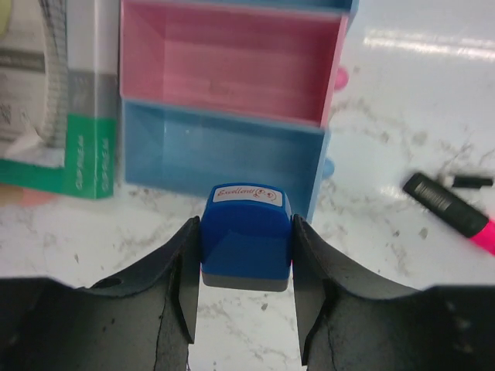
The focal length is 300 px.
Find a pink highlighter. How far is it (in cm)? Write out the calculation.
Location: (468, 220)
Edge pixels: (447, 223), (463, 201)
Span in pixels = √((463 - 447)² + (223 - 201)²) = 27 px
Real span ≈ 2.4 cm
Depth = focal length · real span / span in pixels = 300 · 2.4 / 27 = 26.7 cm
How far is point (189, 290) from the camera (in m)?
0.11
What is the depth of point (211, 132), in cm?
31.2
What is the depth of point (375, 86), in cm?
27.3
